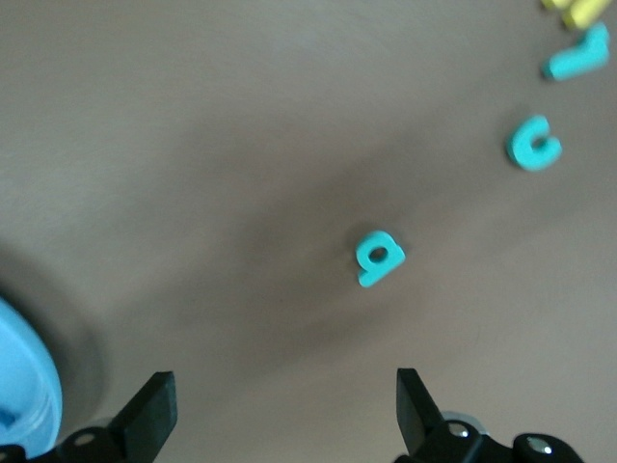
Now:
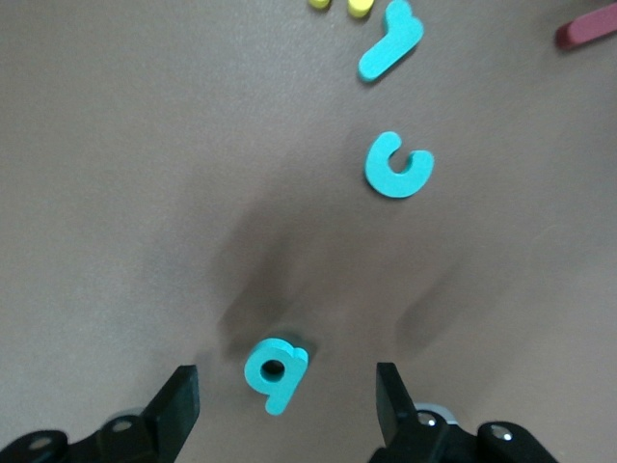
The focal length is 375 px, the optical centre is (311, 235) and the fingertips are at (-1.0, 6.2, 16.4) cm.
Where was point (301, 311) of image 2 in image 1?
[410, 220]
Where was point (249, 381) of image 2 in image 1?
[357, 256]
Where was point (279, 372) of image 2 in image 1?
[380, 257]
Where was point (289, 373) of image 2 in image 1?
[388, 260]
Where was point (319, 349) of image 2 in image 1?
[414, 250]
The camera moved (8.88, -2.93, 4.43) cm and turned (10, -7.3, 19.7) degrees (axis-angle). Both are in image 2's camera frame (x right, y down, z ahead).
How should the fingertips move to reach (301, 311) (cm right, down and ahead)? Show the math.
Same point in image 1: (410, 220)
Lens distortion: small
Without the rotation = (410, 220) rotated by (-10, 7.3, -19.7) degrees = (462, 243)
Parallax in x = 462 - 301 = 161 px
Pixels from centre = 462 - 311 = 151 px
Depth = (focal length * move right - pixels from centre * move ahead) / parallax = (375 * 8.88 - 151 * 4.43) / 161 = (3330 - 668.93) / 161 = 2661.07 / 161 = 16.5 cm
Right of the camera = (x - centre x) * depth / focal length = (301 - 311) * 16.5 / 375 = -0.4 cm
Down from the camera = (y - centre y) * depth / focal length = (311 - 235) * 16.5 / 375 = 3.3 cm
Offset = (right, down, depth) - fingertips = (-0.4, 3.3, 16.5) - (-1.0, 6.2, 16.4) = (0.6, -2.9, 0.1) cm
Would the fingertips close on that exact spot? no
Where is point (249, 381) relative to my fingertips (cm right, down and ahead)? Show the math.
Same point in image 1: (357, 256)
Lens distortion: small
Without the rotation = (357, 256) rotated by (-10, 7.3, -19.7) degrees = (423, 297)
Parallax in x = 423 - 249 = 174 px
Pixels from centre = 423 - 311 = 112 px
Depth = (focal length * move right - pixels from centre * move ahead) / parallax = (375 * 8.88 - 112 * 4.43) / 174 = (3330 - 496.16) / 174 = 2833.84 / 174 = 16.3 cm
Right of the camera = (x - centre x) * depth / focal length = (249 - 311) * 16.3 / 375 = -2.7 cm
Down from the camera = (y - centre y) * depth / focal length = (381 - 235) * 16.3 / 375 = 6.3 cm
Offset = (right, down, depth) - fingertips = (-2.7, 6.3, 16.3) - (-1.0, 6.2, 16.4) = (-1.7, 0.1, -0.1) cm
Would the fingertips close on that exact spot? yes
